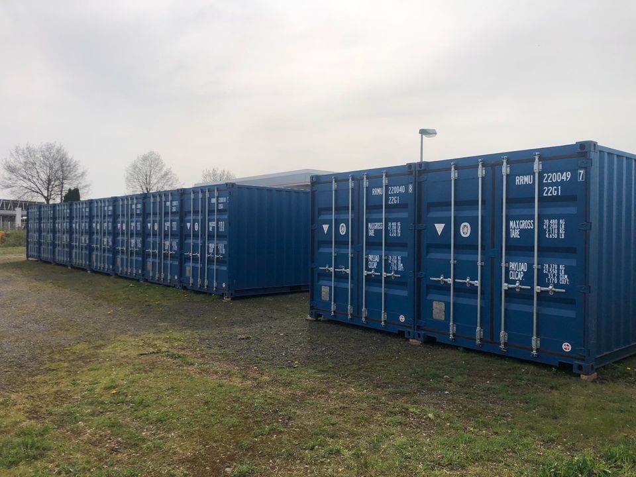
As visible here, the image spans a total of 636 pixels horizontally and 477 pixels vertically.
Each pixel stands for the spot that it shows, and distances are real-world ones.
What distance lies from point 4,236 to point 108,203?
32180 mm

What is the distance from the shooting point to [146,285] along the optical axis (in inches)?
654

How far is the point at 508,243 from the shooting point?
276 inches

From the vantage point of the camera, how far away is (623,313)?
7.05 metres

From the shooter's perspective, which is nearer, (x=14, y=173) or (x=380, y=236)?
(x=380, y=236)

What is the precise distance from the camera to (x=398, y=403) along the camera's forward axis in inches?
217

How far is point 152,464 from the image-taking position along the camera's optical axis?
13.6 feet

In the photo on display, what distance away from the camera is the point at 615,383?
614 cm

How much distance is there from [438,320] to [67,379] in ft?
17.1

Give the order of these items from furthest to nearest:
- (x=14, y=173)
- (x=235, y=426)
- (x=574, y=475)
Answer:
(x=14, y=173) → (x=235, y=426) → (x=574, y=475)

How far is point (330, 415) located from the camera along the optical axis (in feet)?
16.9

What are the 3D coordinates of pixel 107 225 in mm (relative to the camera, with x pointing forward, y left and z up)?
(19781, 8023, 493)

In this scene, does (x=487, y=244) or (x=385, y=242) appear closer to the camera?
(x=487, y=244)

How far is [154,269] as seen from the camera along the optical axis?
54.5ft

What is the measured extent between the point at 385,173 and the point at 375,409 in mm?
4503

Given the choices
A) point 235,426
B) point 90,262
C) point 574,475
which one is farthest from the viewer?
point 90,262

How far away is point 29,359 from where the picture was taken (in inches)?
295

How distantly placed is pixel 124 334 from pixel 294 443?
5700mm

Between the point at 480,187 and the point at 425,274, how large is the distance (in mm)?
1632

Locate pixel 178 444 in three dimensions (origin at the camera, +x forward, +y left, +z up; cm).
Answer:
(451, 121, -179)

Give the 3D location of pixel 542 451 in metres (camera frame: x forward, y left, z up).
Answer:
(4.27, -1.85, -1.75)

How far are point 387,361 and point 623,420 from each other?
9.88ft

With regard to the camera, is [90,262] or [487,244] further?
[90,262]
